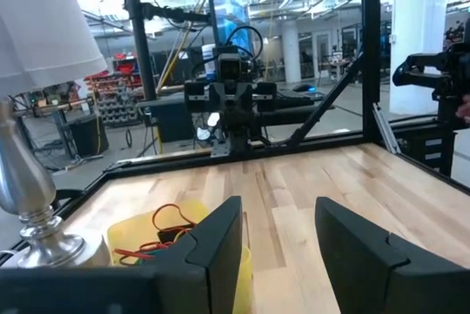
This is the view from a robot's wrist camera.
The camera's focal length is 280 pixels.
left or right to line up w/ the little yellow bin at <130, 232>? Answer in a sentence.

The side of the gripper that the little yellow bin at <130, 232> is on is the left.

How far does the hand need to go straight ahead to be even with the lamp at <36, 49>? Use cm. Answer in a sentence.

The remaining forward travel before the fingers are even with the lamp at <36, 49> is 17.0 cm.

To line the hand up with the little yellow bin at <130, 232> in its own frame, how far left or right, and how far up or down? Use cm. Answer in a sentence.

Aligning the claw with the little yellow bin at <130, 232> in the tool frame takes 16.5 cm to the left and 15.0 cm down.

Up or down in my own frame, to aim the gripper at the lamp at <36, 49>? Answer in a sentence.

For pointing at the lamp at <36, 49>, the required vertical shift in the gripper frame is up.

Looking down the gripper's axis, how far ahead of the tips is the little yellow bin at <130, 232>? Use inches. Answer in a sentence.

Ignoring sideways offset, the little yellow bin at <130, 232> is ahead of the fingertips along the tool axis by 8.0 in.

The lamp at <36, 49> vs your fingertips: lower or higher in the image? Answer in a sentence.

The lamp at <36, 49> is higher in the image.

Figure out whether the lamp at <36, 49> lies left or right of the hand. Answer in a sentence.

In the photo, the lamp at <36, 49> is found to the left of the gripper.

